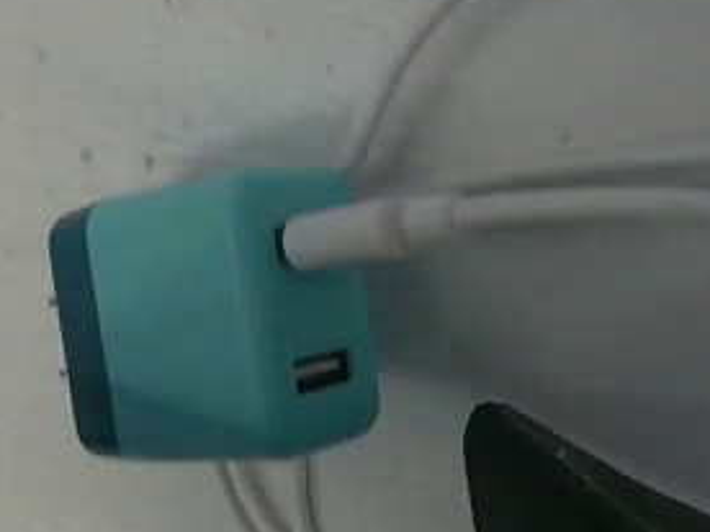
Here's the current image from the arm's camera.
camera distance difference the spot at pixel (330,150) vs the teal charger at (217,317): 2.4 centimeters
the spot at pixel (685,530) range from camera: 9.8 centimeters
estimated depth of the spot at pixel (592,201): 14.5 centimeters
direct distance the teal charger at (217,317)–the spot at pixel (500,145): 4.7 centimeters
depth at the spot at pixel (345,214): 13.4 centimeters
depth at the spot at pixel (235,230): 13.2 centimeters
distance camera to the spot at pixel (389,29): 14.9 centimeters
measured distance the spot at pixel (235,230) to the spot at pixel (592,201): 5.0 centimeters
